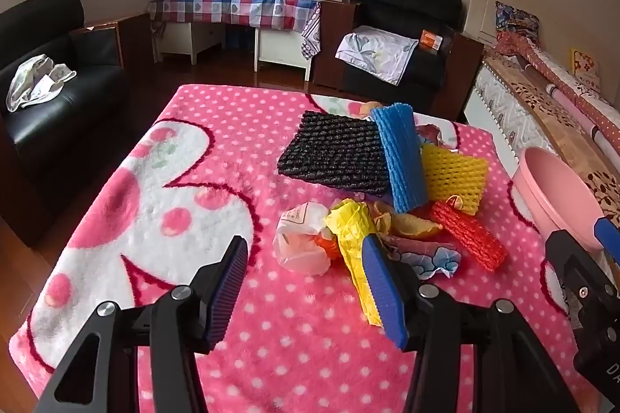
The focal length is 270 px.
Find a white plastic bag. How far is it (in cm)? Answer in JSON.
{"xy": [297, 252], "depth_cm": 18.3}
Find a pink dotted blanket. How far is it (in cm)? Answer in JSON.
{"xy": [299, 365], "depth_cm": 14.7}
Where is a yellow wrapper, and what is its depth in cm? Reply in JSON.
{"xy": [348, 221], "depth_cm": 17.7}
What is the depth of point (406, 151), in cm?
21.3
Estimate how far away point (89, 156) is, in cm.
80.9
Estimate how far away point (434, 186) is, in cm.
24.5
